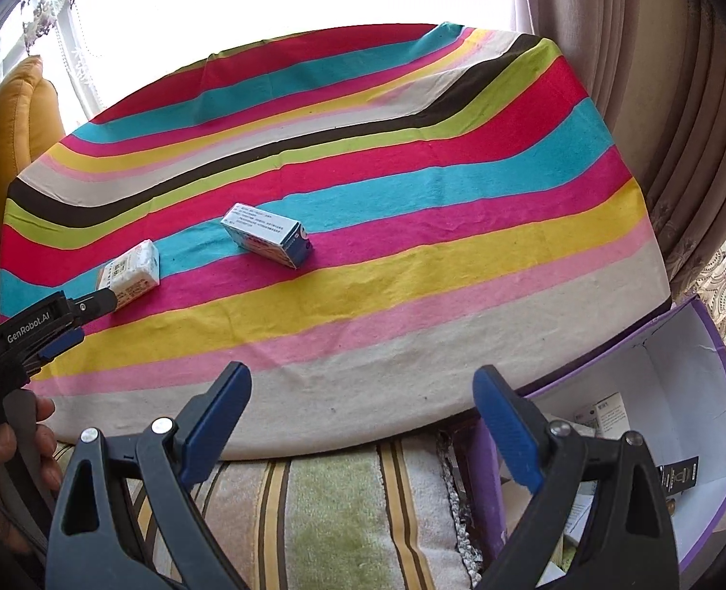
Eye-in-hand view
camera range to point (531, 199) (mm)	254
line length the striped towel near (335, 511) to the carton near (267, 235) (mm)	181
the tissue pack near (130, 273) depth value (mm)	206
distance from camera to point (236, 498) (mm)	122
closer: the carton near (267, 235) or the striped towel near (335, 511)	striped towel
Distance (point (236, 498), the tissue pack near (130, 273)) (mm)	209
